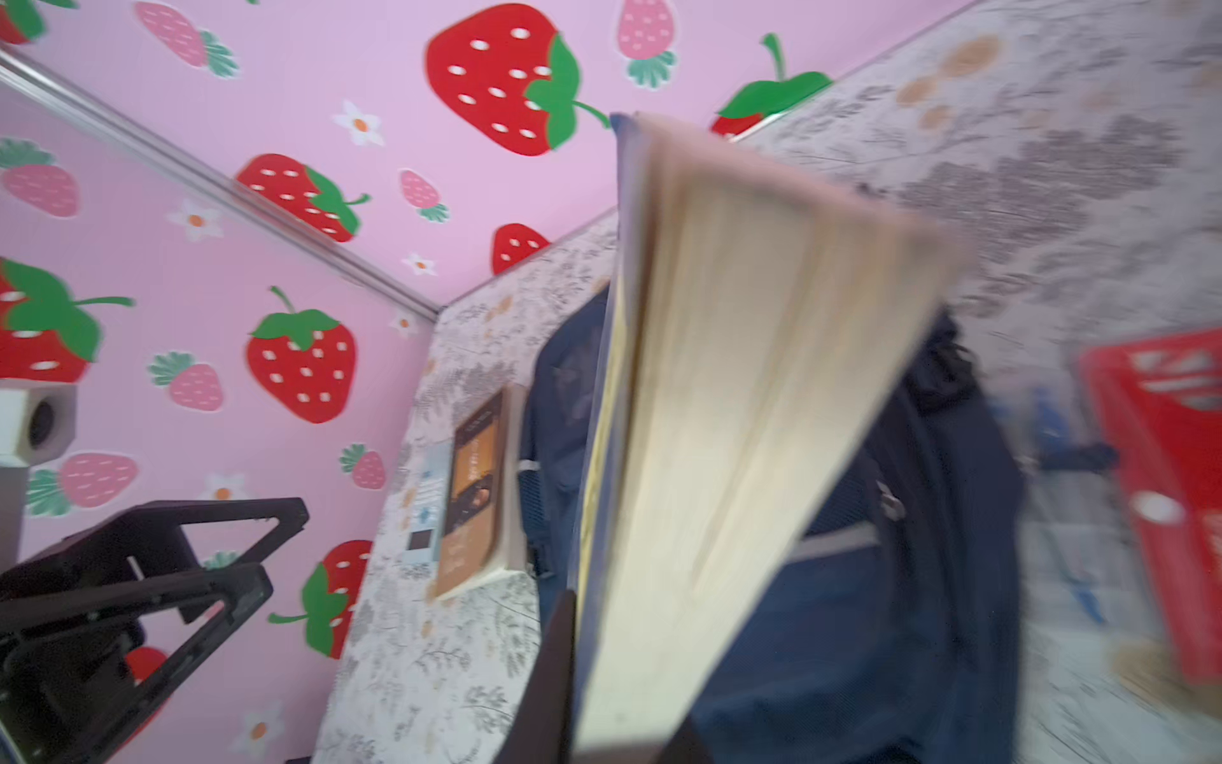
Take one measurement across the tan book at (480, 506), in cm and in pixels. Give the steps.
Physical size: about 20.8 cm
Edges: (480, 407), (480, 585)
Apparent size = 585 - 407 = 178 px
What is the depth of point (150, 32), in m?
0.509
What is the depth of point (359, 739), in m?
0.537
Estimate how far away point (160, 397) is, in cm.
59.5
